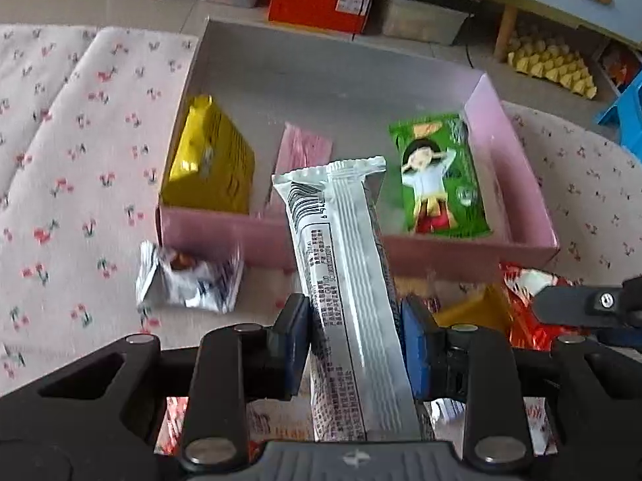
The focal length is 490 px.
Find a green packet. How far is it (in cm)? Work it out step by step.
Pixel: (441, 186)
Endpoints: (402, 186), (475, 171)
Span in pixels = √((475 − 402)² + (186 − 171)²) = 75 px
True span ≈ 4.8 cm
Distance = focal length × true span / span in pixels = 490 × 4.8 / 75 = 31.4 cm
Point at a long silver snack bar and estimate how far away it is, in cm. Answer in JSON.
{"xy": [360, 385], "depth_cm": 12.4}
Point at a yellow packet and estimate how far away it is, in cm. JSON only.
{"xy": [213, 163], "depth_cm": 26.2}
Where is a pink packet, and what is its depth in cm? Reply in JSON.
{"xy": [301, 147], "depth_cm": 31.1}
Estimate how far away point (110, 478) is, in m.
0.049
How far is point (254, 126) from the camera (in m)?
0.355
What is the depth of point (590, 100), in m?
1.225
